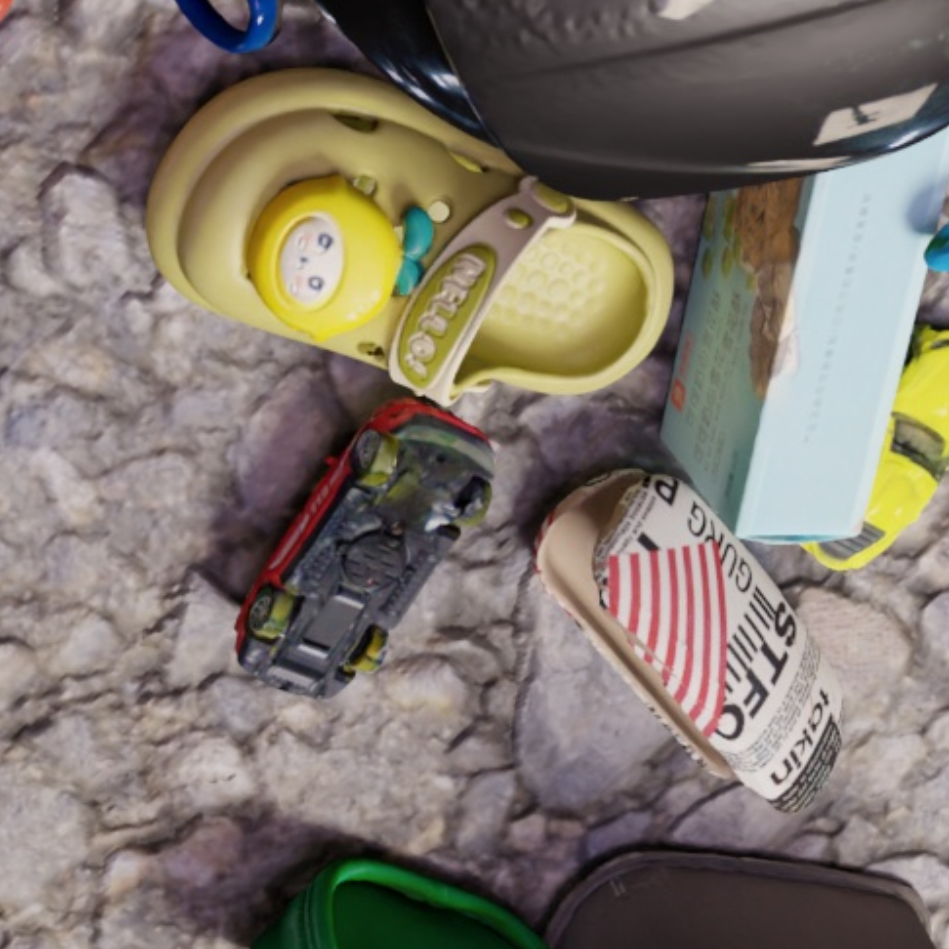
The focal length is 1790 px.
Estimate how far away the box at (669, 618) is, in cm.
69.5
